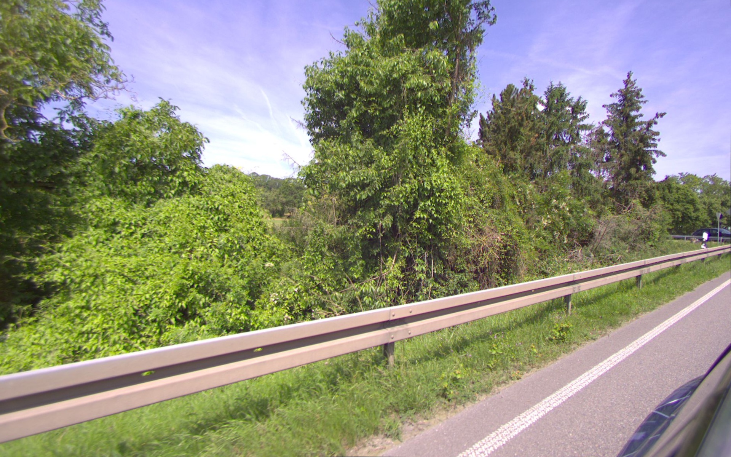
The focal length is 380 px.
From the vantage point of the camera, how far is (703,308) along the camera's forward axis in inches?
272

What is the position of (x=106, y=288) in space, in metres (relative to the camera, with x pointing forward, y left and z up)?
(5.75, 3.86, -0.95)

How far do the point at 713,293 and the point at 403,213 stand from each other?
23.6 feet

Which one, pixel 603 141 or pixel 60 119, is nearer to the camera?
pixel 60 119

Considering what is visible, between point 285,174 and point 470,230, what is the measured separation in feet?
18.2

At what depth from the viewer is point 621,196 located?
26.5m

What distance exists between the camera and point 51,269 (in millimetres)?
5998

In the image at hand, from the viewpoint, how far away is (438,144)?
857 cm

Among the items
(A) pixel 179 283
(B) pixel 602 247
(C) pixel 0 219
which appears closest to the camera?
(A) pixel 179 283

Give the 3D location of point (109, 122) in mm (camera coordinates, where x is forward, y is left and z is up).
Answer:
(8198, 5437, 2111)

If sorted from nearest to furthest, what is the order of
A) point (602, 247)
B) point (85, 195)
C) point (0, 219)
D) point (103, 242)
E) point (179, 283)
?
point (179, 283), point (103, 242), point (85, 195), point (0, 219), point (602, 247)

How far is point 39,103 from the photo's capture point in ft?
19.7

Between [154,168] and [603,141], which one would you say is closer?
[154,168]

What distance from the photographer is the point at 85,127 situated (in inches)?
329

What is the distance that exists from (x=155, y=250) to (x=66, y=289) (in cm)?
148

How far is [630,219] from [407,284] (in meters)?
22.5

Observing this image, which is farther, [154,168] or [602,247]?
[602,247]

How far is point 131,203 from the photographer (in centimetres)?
740

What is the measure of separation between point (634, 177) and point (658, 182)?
3221 millimetres

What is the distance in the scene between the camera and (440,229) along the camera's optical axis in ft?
28.9

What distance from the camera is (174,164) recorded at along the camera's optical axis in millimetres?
7403

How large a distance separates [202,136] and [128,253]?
105 inches

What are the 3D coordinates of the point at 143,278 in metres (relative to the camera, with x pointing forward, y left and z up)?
(6.30, 3.62, -0.88)
